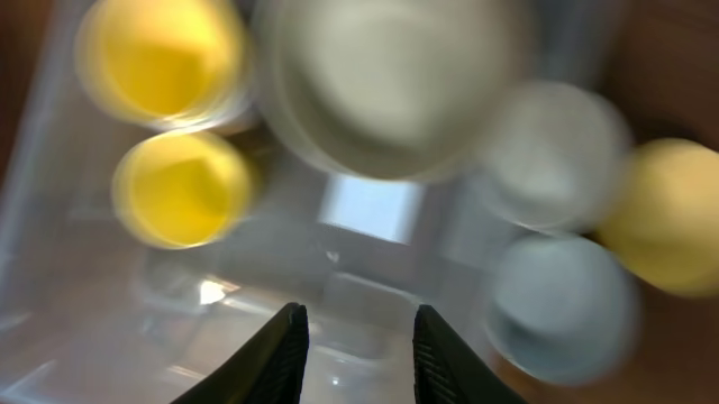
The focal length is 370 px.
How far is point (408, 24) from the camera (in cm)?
28.5
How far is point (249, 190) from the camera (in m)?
0.332
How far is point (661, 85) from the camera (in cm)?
34.1
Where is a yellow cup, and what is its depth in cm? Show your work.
Location: (660, 229)
Edges: (658, 140), (658, 286)
Apparent size = 286 - 140 = 146 px
Physical size ≈ 13.7 cm
Depth = focal length · physical size / apparent size = 370 · 13.7 / 146 = 34.7 cm
